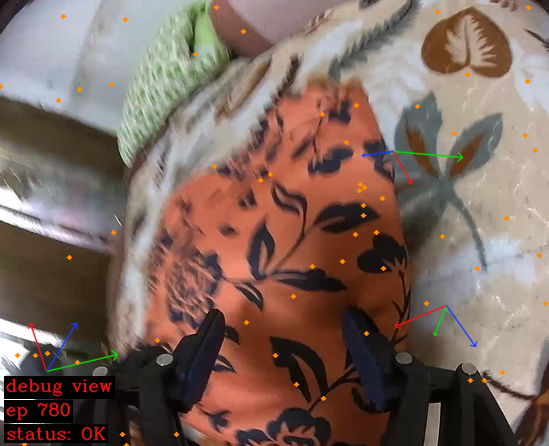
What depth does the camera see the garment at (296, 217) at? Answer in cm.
13.8 centimeters
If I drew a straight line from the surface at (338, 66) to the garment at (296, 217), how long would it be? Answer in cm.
22.5 centimeters
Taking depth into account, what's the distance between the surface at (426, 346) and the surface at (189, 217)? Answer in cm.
22.6 centimeters
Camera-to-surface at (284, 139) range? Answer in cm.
17.3 centimeters
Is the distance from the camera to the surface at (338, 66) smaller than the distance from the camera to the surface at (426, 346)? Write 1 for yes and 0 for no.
0
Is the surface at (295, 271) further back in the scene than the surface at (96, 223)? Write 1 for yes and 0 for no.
0
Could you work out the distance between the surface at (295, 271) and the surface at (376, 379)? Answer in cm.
7.2 centimeters
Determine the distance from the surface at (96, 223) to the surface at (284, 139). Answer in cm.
109.6 centimeters
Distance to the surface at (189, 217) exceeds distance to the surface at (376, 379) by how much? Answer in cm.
16.6 centimeters
